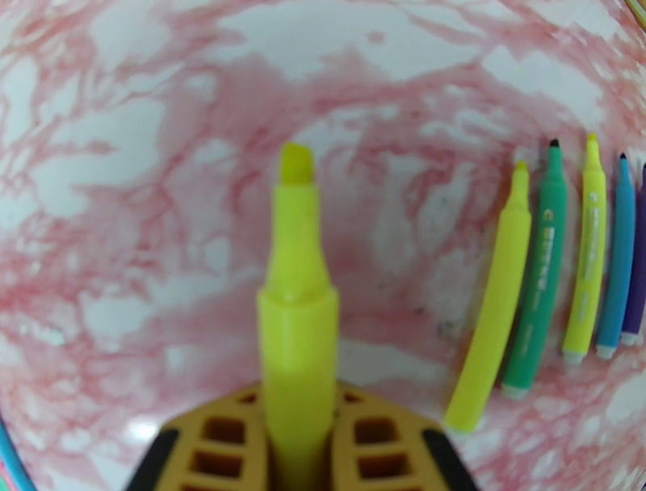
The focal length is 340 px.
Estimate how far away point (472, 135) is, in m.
0.13
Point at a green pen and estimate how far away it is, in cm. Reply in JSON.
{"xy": [539, 299], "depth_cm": 11.4}
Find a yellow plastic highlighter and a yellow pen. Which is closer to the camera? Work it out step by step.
Yellow plastic highlighter: pixel (297, 299), depth ~ 5.8 cm
Yellow pen: pixel (476, 380), depth ~ 11.0 cm
Depths: 5.8 < 11.0
Closer to the camera: yellow plastic highlighter
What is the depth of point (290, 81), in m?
0.14
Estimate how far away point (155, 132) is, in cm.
13.6
